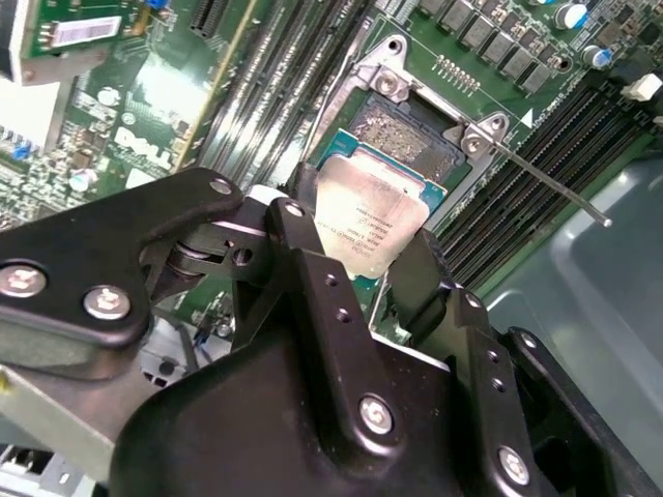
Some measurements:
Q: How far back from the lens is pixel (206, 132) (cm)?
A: 18.3
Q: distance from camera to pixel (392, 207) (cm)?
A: 14.9
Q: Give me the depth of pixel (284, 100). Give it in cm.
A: 17.5
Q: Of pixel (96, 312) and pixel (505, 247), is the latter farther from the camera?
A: Yes
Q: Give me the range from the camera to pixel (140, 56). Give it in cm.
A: 16.9
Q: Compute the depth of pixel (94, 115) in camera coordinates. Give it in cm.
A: 18.3
